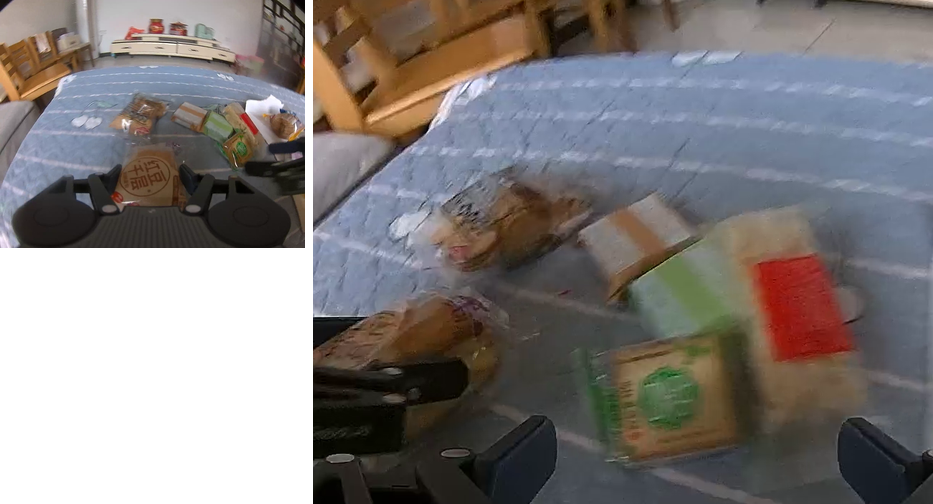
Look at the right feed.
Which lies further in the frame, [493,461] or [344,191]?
[344,191]

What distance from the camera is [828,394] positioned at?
0.163 meters

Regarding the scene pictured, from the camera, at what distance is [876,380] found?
17.3 cm

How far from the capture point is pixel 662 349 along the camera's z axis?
0.188m

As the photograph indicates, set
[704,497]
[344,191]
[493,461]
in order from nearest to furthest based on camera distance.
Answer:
1. [493,461]
2. [704,497]
3. [344,191]

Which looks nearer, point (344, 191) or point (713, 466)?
point (713, 466)

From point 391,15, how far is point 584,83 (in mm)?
1513

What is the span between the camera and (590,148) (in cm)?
37.1

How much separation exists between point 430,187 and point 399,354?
0.756ft

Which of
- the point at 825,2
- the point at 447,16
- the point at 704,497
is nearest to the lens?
the point at 704,497

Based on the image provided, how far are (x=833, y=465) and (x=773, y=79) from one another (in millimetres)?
322

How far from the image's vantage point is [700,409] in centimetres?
17.3

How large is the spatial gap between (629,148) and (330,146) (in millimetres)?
680

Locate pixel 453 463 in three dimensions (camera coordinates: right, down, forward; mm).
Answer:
(-31, 36, 85)

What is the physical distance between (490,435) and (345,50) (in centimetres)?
114.3

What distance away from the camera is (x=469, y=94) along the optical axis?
1.862ft

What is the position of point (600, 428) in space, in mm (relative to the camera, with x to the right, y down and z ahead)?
(-10, 65, 191)

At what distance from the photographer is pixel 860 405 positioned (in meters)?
0.163

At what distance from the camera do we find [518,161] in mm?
388

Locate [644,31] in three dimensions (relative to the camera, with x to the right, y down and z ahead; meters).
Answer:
(0.070, -1.014, 2.294)

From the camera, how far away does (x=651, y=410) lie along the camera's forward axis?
177 mm

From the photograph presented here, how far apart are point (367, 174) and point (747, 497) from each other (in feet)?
2.420

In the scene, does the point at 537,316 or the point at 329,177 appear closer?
the point at 537,316
